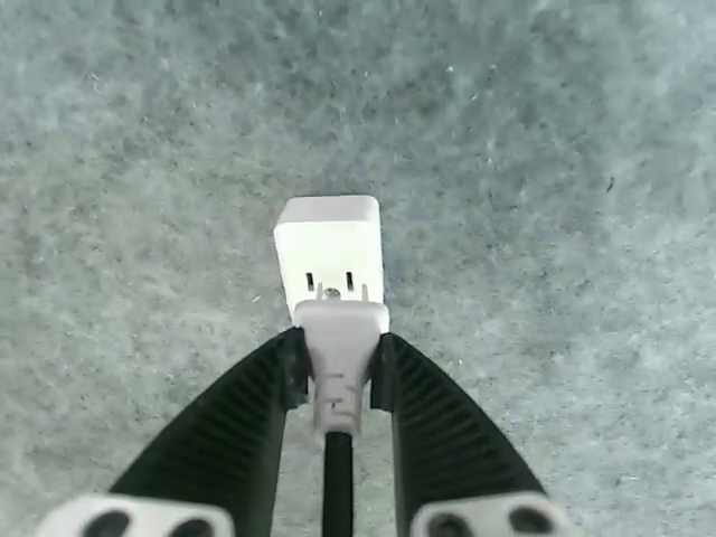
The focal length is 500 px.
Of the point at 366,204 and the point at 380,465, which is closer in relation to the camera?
the point at 366,204

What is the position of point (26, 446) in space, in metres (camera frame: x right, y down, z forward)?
(-0.148, 0.077, 0.217)

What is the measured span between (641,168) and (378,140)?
7.8 centimetres

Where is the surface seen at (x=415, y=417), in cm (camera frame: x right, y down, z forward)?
(0.9, 3.0, 10.1)

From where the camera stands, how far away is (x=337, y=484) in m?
0.105

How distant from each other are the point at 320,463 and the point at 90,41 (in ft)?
0.564

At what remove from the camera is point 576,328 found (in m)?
0.176

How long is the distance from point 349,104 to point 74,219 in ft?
0.326

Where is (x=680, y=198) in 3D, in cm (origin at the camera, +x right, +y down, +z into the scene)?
(9.4, -2.1, 15.3)

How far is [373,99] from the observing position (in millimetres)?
146

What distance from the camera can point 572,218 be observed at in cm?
15.8

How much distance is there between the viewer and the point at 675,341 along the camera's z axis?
176 mm

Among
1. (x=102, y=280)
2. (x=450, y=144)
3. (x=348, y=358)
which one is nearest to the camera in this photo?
(x=348, y=358)

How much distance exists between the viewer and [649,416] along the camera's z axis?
0.628 ft

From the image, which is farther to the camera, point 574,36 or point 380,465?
point 380,465

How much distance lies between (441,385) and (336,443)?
2.8cm

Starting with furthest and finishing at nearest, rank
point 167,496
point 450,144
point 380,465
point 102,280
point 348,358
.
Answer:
point 380,465
point 102,280
point 450,144
point 348,358
point 167,496

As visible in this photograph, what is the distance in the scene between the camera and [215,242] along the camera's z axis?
0.169 meters

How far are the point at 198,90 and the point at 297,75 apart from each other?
0.097 ft

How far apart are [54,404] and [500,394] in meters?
0.178

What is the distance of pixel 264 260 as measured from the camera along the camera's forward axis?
17.1 cm

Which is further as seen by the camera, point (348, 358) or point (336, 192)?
point (336, 192)

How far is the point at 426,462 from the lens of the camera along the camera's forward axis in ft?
0.293
